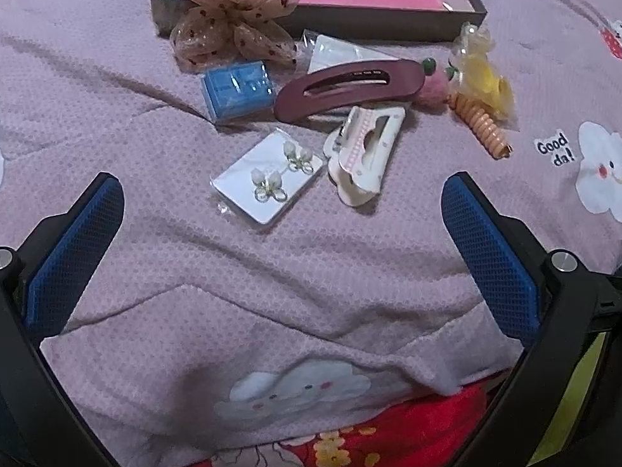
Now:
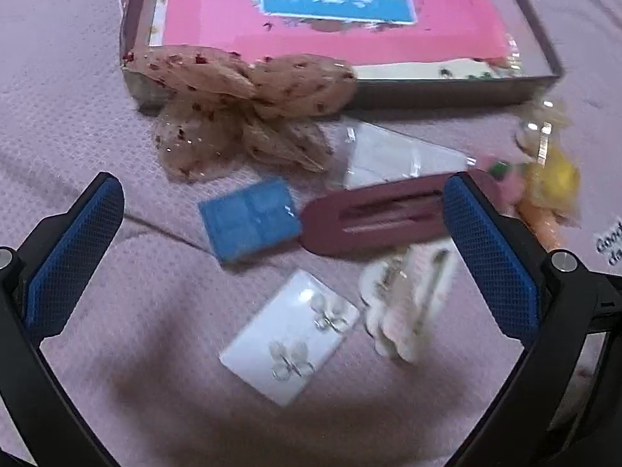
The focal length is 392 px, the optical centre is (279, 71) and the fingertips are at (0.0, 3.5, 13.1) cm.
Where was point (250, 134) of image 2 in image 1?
[239, 30]
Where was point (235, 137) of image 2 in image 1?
[228, 39]
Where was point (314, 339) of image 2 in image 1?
[287, 174]
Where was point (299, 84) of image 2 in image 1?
out of view
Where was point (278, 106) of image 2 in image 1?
[257, 8]
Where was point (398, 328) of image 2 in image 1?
[352, 163]
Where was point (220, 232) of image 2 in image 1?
[217, 90]
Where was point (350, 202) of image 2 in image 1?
[311, 81]
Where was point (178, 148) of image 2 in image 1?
[189, 44]
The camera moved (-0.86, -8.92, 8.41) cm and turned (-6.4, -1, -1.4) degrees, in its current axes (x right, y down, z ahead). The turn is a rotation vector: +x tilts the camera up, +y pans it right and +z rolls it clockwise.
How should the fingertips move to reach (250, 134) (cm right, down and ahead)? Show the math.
Same point in image 1: (239, 30)
Lens distortion: small
With the camera's turn undone = (239, 30) rotated by (6.4, 1, 1.4) degrees = (247, -16)
Shift in y = -16 - 134 = -150 px
Pixels from centre = -16 - 71 = -87 px
Depth = (focal length · move down - pixels from centre · move ahead) / shift = (392 · (-8.92) - (-87) · 8.41) / (-150) = (-3496.64 - (-731.67)) / (-150) = -2764.97 / (-150) = 18.4 cm
Right of the camera = (x - centre x) · depth / focal length = (250 - 279) · 18.4 / 392 = -1.4 cm
Down from the camera = (y - centre y) · depth / focal length = (134 - 71) · 18.4 / 392 = 3.0 cm
From the fingertips = (right, down, depth) - fingertips = (-1.4, 3.0, 18.4) - (0.0, 3.5, 13.1) = (-1.4, -0.5, 5.3) cm
Would closing now pinch that exact spot? no
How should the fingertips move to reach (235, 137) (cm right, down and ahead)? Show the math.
Same point in image 1: (228, 39)
Lens distortion: small
With the camera's turn undone = (228, 39) rotated by (6.4, 1, 1.4) degrees = (236, -7)
Shift in y = -7 - 137 = -144 px
Pixels from centre = -7 - 71 = -78 px
Depth = (focal length · move down - pixels from centre · move ahead) / shift = (392 · (-8.92) - (-78) · 8.41) / (-144) = (-3496.64 - (-655.98)) / (-144) = -2840.66 / (-144) = 19.7 cm
Right of the camera = (x - centre x) · depth / focal length = (235 - 279) · 19.7 / 392 = -2.2 cm
Down from the camera = (y - centre y) · depth / focal length = (137 - 71) · 19.7 / 392 = 3.3 cm
From the fingertips = (right, down, depth) - fingertips = (-2.2, 3.3, 19.7) - (0.0, 3.5, 13.1) = (-2.2, -0.2, 6.6) cm
Would closing now pinch that exact spot? no
